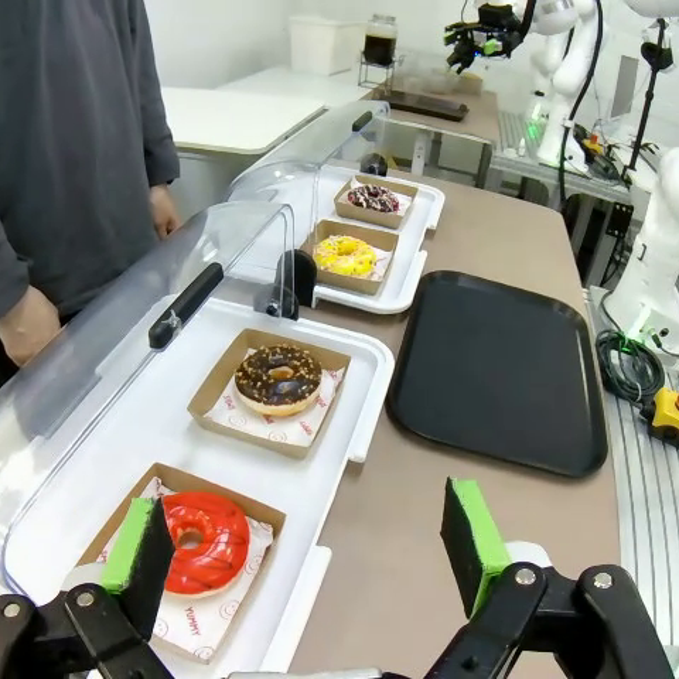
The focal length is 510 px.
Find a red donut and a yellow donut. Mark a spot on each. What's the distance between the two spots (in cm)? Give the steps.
Red donut: at (207, 519), depth ≈ 40.1 cm
Yellow donut: at (344, 255), depth ≈ 74.2 cm
Difference across the image ≈ 31.7 cm
Depth difference = 74.2 - 40.1 = 34.1 cm
Total distance = √(difference across the image² + depth difference²) = √(31.7² + 34.1²) = 46.6 cm
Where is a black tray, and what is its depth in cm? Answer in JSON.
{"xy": [495, 381], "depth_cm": 58.9}
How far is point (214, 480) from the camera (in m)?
0.47
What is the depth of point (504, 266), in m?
0.79
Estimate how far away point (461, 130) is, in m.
1.58
